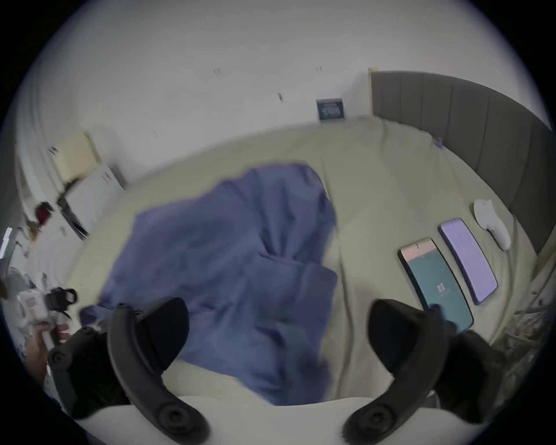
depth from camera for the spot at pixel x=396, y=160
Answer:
around 33.5 centimetres
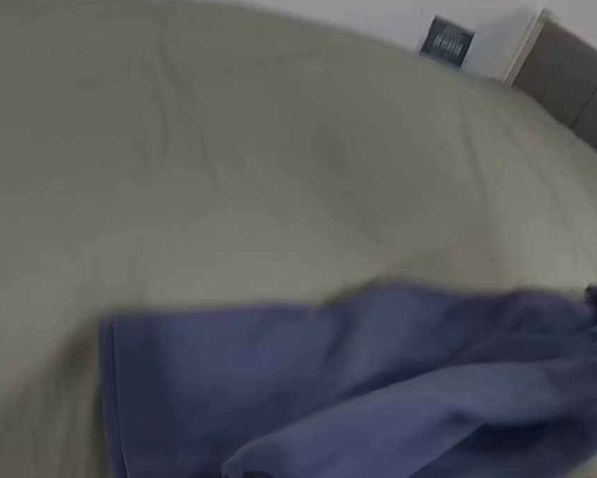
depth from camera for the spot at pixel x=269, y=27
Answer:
around 76.0 centimetres
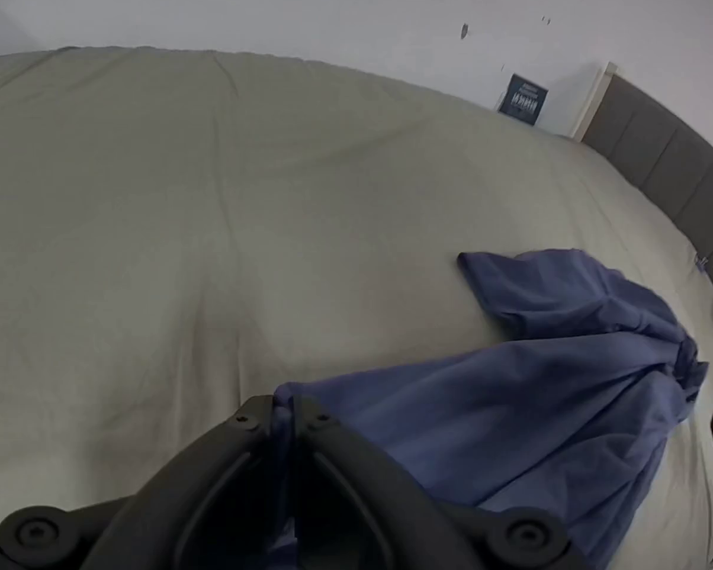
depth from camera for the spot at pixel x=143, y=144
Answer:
around 26.5 centimetres
